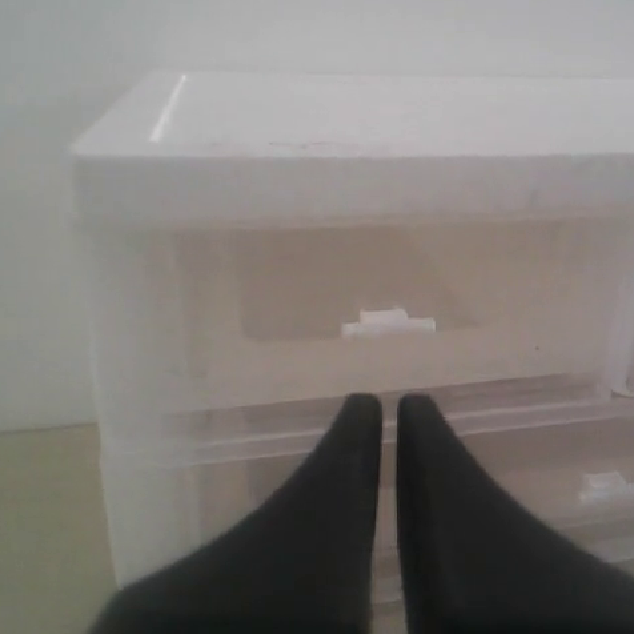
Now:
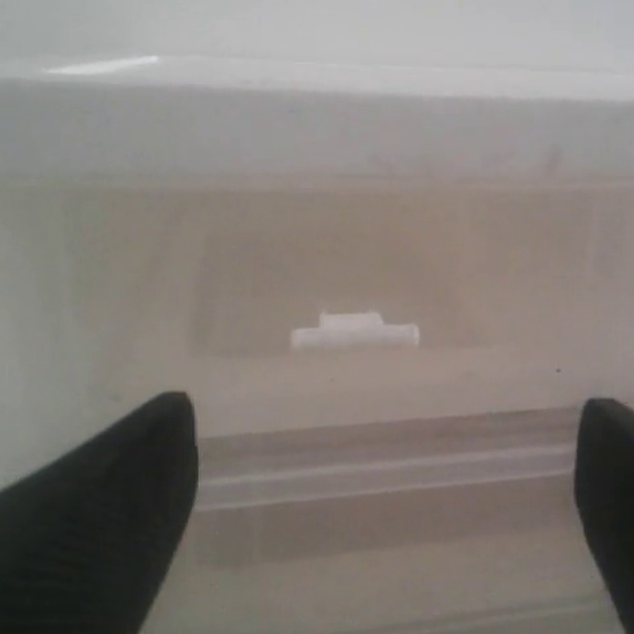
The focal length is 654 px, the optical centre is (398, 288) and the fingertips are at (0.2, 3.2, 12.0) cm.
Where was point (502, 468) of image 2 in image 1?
[494, 422]
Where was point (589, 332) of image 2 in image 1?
[561, 318]
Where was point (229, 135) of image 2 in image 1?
[300, 190]
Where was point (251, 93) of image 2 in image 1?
[314, 160]
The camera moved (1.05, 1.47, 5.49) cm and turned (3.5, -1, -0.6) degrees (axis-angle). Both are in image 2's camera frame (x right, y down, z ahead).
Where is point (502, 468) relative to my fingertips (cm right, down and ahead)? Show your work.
Match in image 1: (494, 422)
Lens distortion: small
Corrected for the turn = (494, 422) rotated by (-3.5, 1, 0.6) degrees = (506, 466)
Shift in x = 506 - 502 = 4 px, too small to triangulate
Depth by eye ≈ 18.2 cm
Right of the camera = (x - centre x) * depth / focal length = (502 - 398) * 18.2 / 654 = 2.9 cm
Down from the camera = (y - centre y) * depth / focal length = (468 - 288) * 18.2 / 654 = 5.0 cm
From the fingertips = (right, down, depth) - fingertips = (2.9, 5.0, 18.2) - (0.2, 3.2, 12.0) = (2.7, 1.8, 6.2) cm
If I closed now, would that point be between the fingertips? no
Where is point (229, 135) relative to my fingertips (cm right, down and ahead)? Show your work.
Match in image 1: (300, 190)
Lens distortion: small
Corrected for the turn = (300, 190) rotated by (-3.5, 1, 0.6) degrees = (313, 230)
Shift in y = 230 - 135 = 95 px
Pixels from centre = 230 - 288 = -58 px
Depth = (focal length * move down - pixels from centre * move ahead) / shift = (654 * 1.47 - (-58) * 5.49) / 95 = (961.38 - (-318.42)) / 95 = 1279.8 / 95 = 13.5 cm
Right of the camera = (x - centre x) * depth / focal length = (229 - 398) * 13.5 / 654 = -3.5 cm
Down from the camera = (y - centre y) * depth / focal length = (135 - 288) * 13.5 / 654 = -3.2 cm
From the fingertips = (right, down, depth) - fingertips = (-3.5, -3.2, 13.5) - (0.2, 3.2, 12.0) = (-3.7, -6.4, 1.5) cm
If I closed now, would that point be between the fingertips? no
